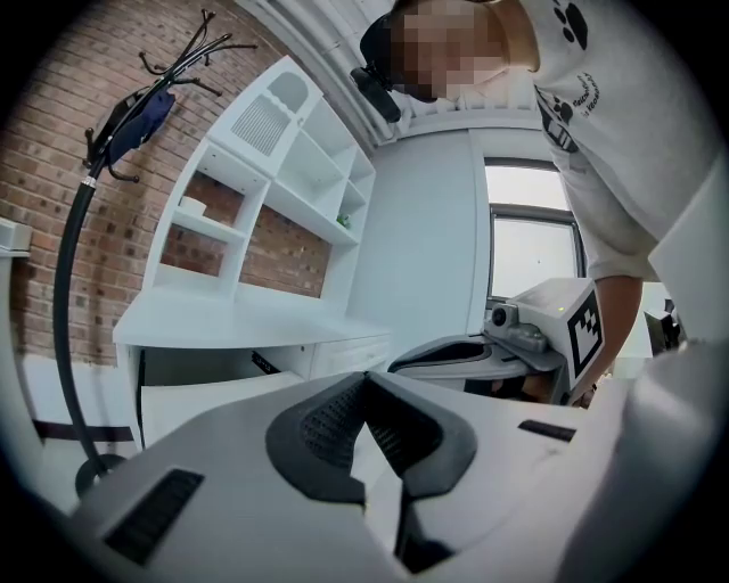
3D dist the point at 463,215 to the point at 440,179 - 1.5 ft
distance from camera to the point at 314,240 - 3.8 ft
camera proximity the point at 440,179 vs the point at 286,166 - the point at 286,166
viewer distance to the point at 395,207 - 4.9 ft
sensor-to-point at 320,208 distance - 3.4 ft
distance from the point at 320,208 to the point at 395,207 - 2.5 ft
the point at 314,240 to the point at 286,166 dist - 1.7 ft
